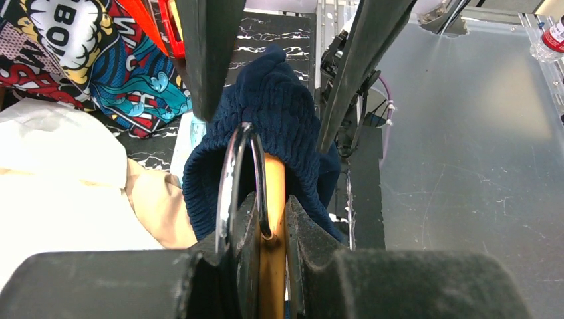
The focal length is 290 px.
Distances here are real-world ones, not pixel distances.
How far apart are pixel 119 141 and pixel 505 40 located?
0.86 m

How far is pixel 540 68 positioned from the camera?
2.072 ft

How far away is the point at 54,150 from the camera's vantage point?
0.41m

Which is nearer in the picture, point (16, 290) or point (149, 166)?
point (16, 290)

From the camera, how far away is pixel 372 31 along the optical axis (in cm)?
9.0

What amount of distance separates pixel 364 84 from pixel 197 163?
1.160 ft

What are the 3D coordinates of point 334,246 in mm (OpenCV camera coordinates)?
(15, 22, 75)

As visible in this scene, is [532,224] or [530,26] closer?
[532,224]

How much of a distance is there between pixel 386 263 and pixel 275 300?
0.08m

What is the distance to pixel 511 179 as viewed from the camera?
50.9cm

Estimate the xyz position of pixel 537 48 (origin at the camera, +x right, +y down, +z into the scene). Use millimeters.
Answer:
(584, -255, 638)

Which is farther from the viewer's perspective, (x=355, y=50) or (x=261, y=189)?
(x=261, y=189)

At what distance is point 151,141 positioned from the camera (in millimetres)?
497

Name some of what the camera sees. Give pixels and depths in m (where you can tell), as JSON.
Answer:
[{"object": "hanger", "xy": [273, 266]}, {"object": "shorts", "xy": [279, 113], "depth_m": 0.146}]

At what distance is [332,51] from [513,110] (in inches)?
16.88

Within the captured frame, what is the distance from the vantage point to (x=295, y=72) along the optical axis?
0.58 m

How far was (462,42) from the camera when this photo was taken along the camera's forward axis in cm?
65.1

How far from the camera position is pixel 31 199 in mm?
366
